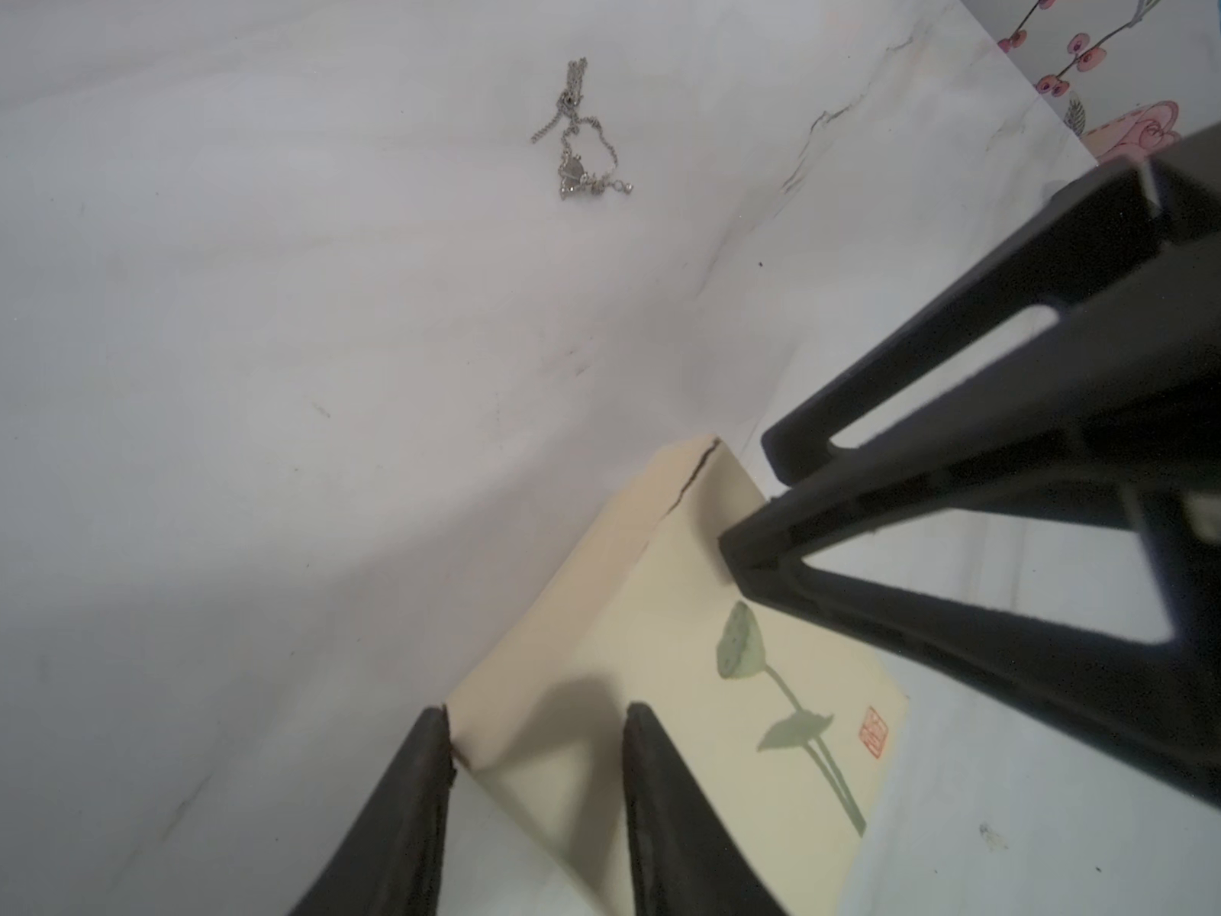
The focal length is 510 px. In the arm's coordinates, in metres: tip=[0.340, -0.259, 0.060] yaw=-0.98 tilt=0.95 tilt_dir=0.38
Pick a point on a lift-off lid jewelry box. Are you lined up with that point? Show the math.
Lift-off lid jewelry box: at (685, 674)
Going straight down, the gripper lands at: (539, 737)
Offset right in the image: about 0.031 m
Offset up in the image: about 0.010 m
Image right, in the arm's axes = (cos(yaw), sin(yaw)) = (cos(-0.98), sin(-0.98)) = (0.557, -0.830)
Image up, in the arm's axes = (-sin(yaw), cos(yaw)) = (0.830, 0.557)
Move = offset right * image right + offset up * image up = 0.031 * (0.557, -0.830) + 0.010 * (0.830, 0.557) = (0.026, -0.020) m
New position = tip + move = (0.340, -0.259) + (0.026, -0.020) = (0.366, -0.279) m
Distance to move = sqrt(0.026^2 + (-0.020)^2) = 0.033 m
Lined up (within 0.02 m)? 0.033 >= 0.02, so no
